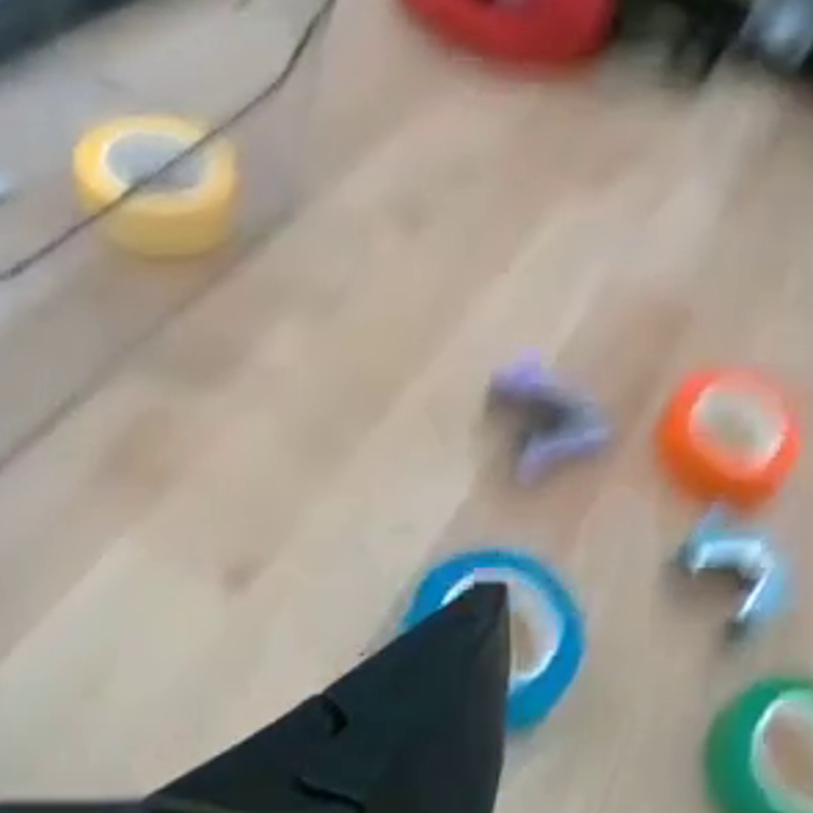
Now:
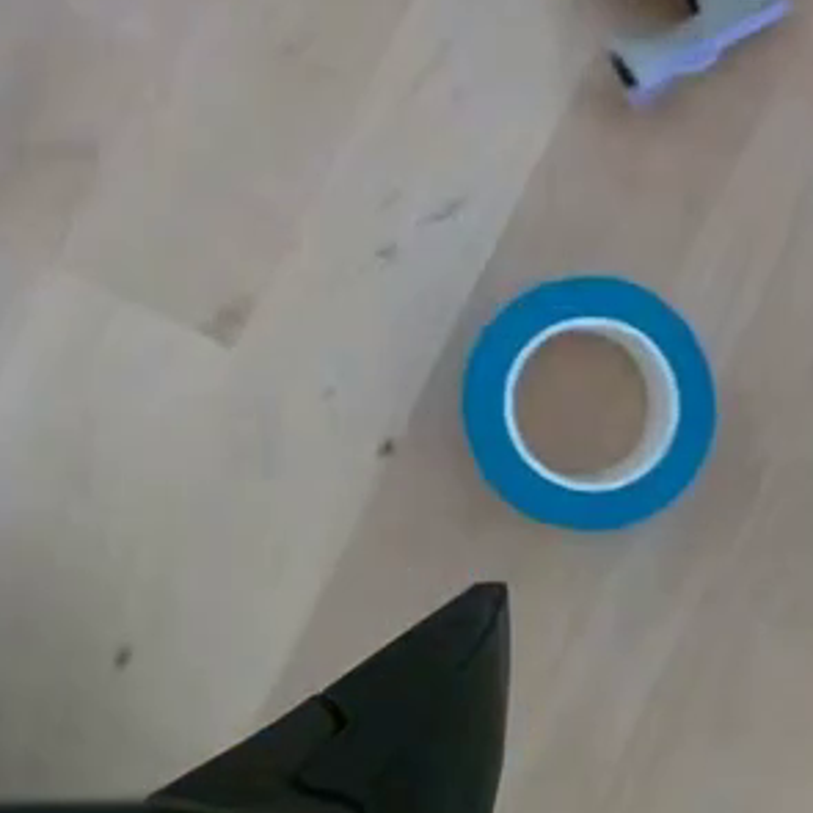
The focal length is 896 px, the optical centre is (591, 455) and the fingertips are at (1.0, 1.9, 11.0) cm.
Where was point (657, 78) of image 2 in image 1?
[537, 458]
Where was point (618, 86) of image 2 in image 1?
[511, 467]
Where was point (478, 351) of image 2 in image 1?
[419, 594]
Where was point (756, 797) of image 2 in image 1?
out of view
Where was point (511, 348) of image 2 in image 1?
[444, 587]
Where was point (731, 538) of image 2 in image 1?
[603, 760]
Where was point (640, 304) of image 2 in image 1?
[531, 566]
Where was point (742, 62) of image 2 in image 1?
[587, 462]
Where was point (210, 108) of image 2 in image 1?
[253, 457]
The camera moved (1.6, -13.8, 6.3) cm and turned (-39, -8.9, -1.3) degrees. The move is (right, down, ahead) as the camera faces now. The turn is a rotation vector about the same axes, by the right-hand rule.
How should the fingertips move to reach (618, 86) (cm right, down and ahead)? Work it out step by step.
Same point in image 1: (511, 467)
Lens distortion: small
Corrected for the turn = (511, 467) rotated by (39, 8.9, 1.3) degrees = (662, -252)
Disparity in y = -252 - 86 = -338 px
Pixels from centre = -252 - 455 = -707 px
Depth = (focal length × move down - pixels from centre × move ahead) / disparity = (896 × (-13.8) - (-707) × 6.3) / (-338) = (-12364.8 - (-4454.1)) / (-338) = -7910.7 / (-338) = 23.4 cm
Right of the camera = (x - centre x) × depth / focal length = (618 - 591) × 23.4 / 896 = 0.7 cm
Down from the camera = (y - centre y) × depth / focal length = (86 - 455) × 23.4 / 896 = -9.6 cm
From the fingertips = (right, down, depth) - fingertips = (0.7, -9.6, 23.4) - (1.0, 1.9, 11.0) = (-0.3, -11.5, 12.4) cm
Would the fingertips close on that exact spot? no
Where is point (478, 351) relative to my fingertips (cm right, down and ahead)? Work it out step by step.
Same point in image 1: (419, 594)
Lens distortion: small
Corrected for the turn = (419, 594) rotated by (39, 8.9, 1.3) degrees = (556, -67)
Disparity in y = -67 - 351 = -418 px
Pixels from centre = -67 - 455 = -522 px
Depth = (focal length × move down - pixels from centre × move ahead) / disparity = (896 × (-13.8) - (-522) × 6.3) / (-418) = (-12364.8 - (-3288.6)) / (-418) = -9076.2 / (-418) = 21.7 cm
Right of the camera = (x - centre x) × depth / focal length = (478 - 591) × 21.7 / 896 = -2.7 cm
Down from the camera = (y - centre y) × depth / focal length = (351 - 455) × 21.7 / 896 = -2.5 cm
From the fingertips = (right, down, depth) - fingertips = (-2.7, -2.5, 21.7) - (1.0, 1.9, 11.0) = (-3.7, -4.4, 10.7) cm
Would the fingertips close on that exact spot? no
